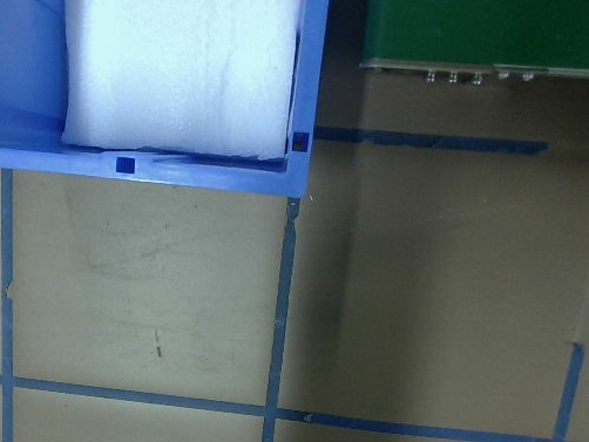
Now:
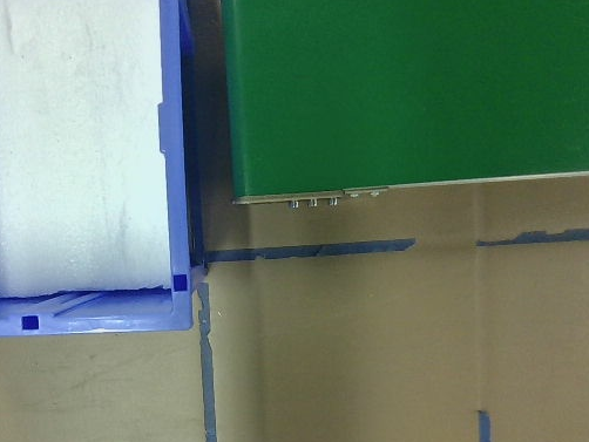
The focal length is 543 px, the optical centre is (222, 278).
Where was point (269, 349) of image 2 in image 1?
[358, 245]
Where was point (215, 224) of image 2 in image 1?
[324, 95]
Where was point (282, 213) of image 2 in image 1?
[402, 93]
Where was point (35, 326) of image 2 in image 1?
[131, 170]
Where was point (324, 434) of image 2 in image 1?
[400, 342]
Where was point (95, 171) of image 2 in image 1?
[201, 13]
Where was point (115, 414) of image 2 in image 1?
[184, 289]
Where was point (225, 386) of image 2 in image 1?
[304, 277]
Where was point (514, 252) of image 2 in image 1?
out of view
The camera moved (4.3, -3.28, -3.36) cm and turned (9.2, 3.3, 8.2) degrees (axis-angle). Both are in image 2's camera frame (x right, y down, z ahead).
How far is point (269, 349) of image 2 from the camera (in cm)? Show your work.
Same point in image 1: (358, 245)
Lens distortion: small
Without the rotation = (358, 245) rotated by (-9.2, -3.3, -8.2) degrees = (325, 315)
Parallax in x = 325 - 269 = 56 px
Pixels from centre = 325 - 222 = 103 px
Depth = (focal length * move right - pixels from centre * move ahead) / parallax = (543 * 4.3 - 103 * (-3.36)) / 56 = (2334.9 - (-346.08)) / 56 = 2680.98 / 56 = 47.9 cm
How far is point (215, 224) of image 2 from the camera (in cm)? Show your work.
Same point in image 1: (324, 95)
Lens distortion: small
Without the rotation = (324, 95) rotated by (-9.2, -3.3, -8.2) degrees = (269, 179)
Parallax in x = 269 - 215 = 54 px
Pixels from centre = 269 - 222 = 47 px
Depth = (focal length * move right - pixels from centre * move ahead) / parallax = (543 * 4.3 - 47 * (-3.36)) / 54 = (2334.9 - (-157.92)) / 54 = 2492.82 / 54 = 46.2 cm
